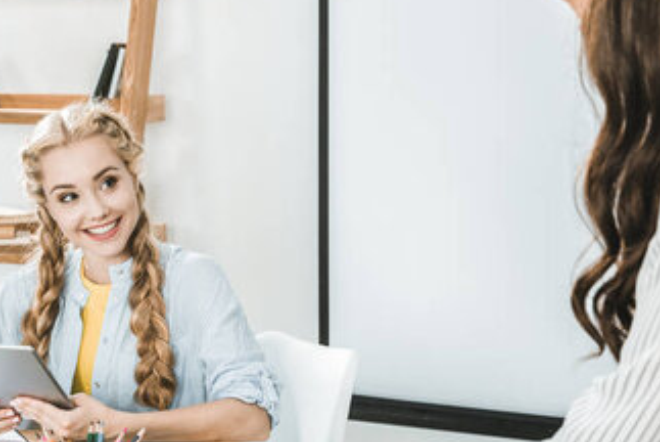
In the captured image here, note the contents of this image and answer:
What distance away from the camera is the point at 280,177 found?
308 centimetres

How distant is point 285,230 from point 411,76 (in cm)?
54

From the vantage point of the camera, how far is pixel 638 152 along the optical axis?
1.06 metres

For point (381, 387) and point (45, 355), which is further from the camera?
point (381, 387)

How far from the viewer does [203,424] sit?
1874 mm

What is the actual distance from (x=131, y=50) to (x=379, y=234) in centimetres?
79

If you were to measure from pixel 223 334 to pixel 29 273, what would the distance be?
0.44 m

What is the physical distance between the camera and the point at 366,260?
9.76 ft

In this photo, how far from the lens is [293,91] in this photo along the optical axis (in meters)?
3.04

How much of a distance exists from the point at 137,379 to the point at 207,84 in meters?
1.26

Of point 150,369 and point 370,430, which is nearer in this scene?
point 150,369

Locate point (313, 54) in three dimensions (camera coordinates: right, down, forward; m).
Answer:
(-0.04, -0.43, 3.01)

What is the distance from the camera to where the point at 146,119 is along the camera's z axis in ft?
9.91

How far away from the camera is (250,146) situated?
3106 mm

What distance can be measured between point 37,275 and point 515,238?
1.20 meters

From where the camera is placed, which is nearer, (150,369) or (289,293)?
(150,369)

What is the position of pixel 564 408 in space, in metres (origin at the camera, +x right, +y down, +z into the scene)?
(0.57, 0.46, 2.86)

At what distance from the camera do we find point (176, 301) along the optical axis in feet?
6.96

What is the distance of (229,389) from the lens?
1.97 metres

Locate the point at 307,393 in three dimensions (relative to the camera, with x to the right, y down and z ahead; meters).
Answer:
(-0.04, 0.32, 2.11)

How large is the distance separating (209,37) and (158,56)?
0.17 meters
